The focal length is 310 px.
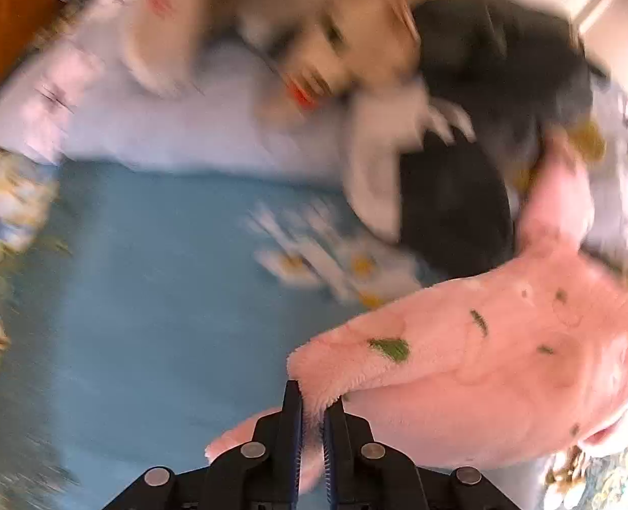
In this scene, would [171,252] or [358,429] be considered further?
[171,252]

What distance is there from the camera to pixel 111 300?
24.4 cm

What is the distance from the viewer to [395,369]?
12.6cm

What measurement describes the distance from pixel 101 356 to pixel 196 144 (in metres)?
0.230

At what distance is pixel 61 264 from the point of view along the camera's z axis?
9.75 inches

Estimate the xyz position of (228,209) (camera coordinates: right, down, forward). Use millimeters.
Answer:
(-79, -44, 283)

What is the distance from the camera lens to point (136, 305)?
24.6cm

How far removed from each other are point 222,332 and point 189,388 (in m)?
0.057

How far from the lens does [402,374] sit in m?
0.128

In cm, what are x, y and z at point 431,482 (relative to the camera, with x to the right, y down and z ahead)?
(3.1, 5.6, 6.0)

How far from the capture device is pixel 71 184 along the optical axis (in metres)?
0.278

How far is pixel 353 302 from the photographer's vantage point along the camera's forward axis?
265mm

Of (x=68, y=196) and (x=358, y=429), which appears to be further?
(x=68, y=196)

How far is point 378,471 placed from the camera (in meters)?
0.062

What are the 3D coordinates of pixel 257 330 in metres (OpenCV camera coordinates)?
(-0.047, 0.063, 0.251)

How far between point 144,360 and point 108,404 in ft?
0.193

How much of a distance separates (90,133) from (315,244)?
305 millimetres

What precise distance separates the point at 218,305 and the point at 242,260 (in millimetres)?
44

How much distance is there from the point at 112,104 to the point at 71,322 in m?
0.251

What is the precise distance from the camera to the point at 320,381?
0.113 metres

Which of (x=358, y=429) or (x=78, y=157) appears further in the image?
(x=78, y=157)
